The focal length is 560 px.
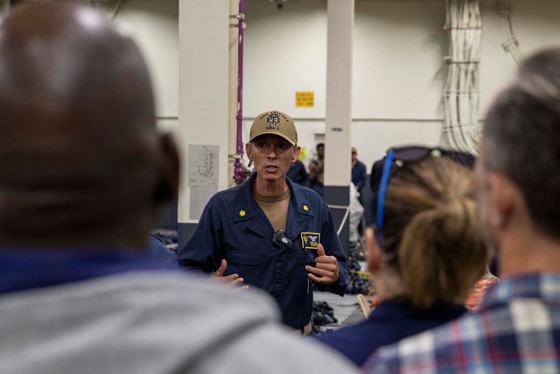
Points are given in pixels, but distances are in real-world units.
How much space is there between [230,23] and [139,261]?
4383 millimetres

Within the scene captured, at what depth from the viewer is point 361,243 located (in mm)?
8719

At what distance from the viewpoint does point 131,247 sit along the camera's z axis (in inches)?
25.2

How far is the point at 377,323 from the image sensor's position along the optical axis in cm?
118

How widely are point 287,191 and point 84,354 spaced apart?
244 centimetres

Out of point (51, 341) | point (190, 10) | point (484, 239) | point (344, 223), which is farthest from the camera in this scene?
point (344, 223)

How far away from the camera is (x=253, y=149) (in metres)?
2.93

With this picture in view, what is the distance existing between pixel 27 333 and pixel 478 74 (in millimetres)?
11333

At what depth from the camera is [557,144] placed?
840mm

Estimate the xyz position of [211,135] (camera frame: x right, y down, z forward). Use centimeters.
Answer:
(-57, -43, 463)

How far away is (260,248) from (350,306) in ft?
12.9

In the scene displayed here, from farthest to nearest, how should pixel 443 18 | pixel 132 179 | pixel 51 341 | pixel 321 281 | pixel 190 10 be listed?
pixel 443 18, pixel 190 10, pixel 321 281, pixel 132 179, pixel 51 341

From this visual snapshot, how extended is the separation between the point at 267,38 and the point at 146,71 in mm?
10938

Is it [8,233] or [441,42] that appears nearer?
[8,233]

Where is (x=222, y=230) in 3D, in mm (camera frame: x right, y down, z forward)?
(-283, 215, 2758)

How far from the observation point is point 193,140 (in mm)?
4641

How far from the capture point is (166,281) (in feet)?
1.85

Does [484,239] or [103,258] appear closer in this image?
[103,258]

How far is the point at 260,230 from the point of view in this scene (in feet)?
9.04

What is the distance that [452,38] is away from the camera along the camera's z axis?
419 inches

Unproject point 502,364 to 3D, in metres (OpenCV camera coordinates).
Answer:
(0.33, 0.26, 0.84)

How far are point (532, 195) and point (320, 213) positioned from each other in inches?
81.2

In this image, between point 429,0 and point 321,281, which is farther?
point 429,0
